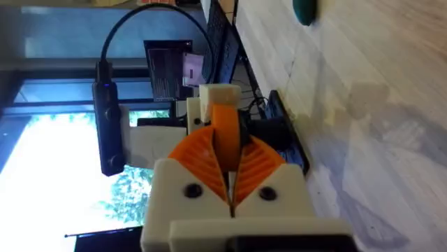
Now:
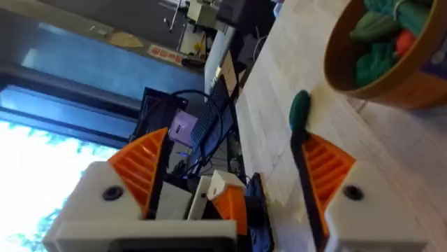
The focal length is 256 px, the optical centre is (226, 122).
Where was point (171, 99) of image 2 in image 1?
[174, 44]
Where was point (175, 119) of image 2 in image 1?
[185, 65]
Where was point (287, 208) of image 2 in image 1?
[314, 118]
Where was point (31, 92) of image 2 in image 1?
[46, 81]
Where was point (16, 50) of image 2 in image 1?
[14, 44]
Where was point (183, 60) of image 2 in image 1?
[176, 0]
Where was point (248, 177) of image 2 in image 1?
[266, 98]
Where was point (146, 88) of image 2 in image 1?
[145, 41]
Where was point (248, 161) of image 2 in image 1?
[262, 80]
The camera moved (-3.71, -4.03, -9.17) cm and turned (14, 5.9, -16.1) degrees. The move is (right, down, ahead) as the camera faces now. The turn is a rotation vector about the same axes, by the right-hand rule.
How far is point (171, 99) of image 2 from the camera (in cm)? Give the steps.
In image 1: (174, 44)
Lens distortion: small
Corrected for the turn = (174, 44) rotated by (-14, -5.9, 16.1) degrees = (164, 93)
Disparity in x = 164 - 171 = -7 px, too small to triangulate
Depth ≈ 208.9 cm
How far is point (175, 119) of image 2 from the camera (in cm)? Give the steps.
In image 1: (185, 65)
Lens distortion: small
Corrected for the turn = (185, 65) rotated by (-14, -5.9, 16.1) degrees = (168, 115)
Disparity in x = 168 - 175 = -7 px, too small to triangulate
Depth ≈ 198.6 cm
